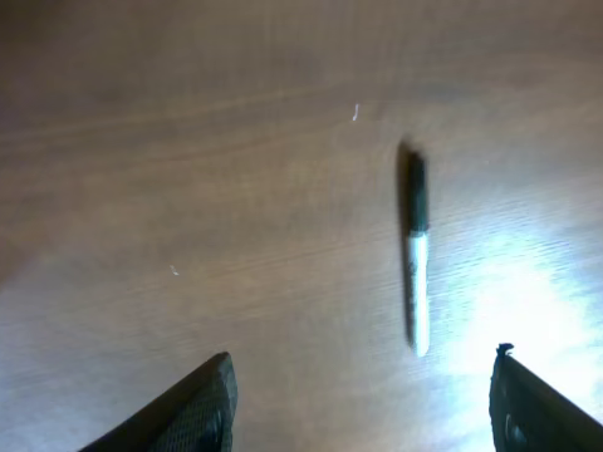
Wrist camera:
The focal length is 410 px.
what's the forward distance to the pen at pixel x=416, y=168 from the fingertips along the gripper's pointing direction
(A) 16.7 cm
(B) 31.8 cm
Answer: (A)
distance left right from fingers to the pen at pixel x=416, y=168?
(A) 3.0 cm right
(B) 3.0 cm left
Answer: (A)
